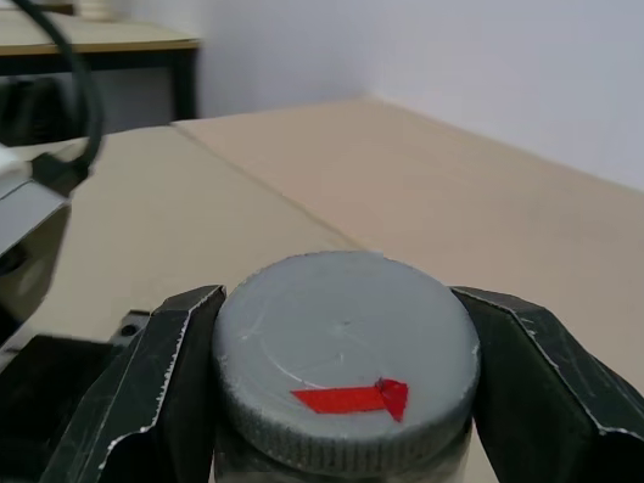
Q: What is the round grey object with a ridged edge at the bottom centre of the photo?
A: It is a grey screw-on lid on top of a container.
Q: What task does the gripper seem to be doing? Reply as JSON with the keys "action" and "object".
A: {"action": "gripping or turning", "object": "lidded container"}
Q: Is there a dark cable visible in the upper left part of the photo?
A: Yes, a dark cable curves down through the upper left part of the photo.
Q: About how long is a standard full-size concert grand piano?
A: A concert grand piano is about 2.7 metres, or 9 feet, long.
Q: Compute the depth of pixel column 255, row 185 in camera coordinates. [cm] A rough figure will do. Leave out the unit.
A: 53
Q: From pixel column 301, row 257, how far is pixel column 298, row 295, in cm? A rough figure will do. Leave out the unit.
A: 1
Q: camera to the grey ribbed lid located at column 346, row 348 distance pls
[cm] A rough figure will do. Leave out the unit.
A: 8
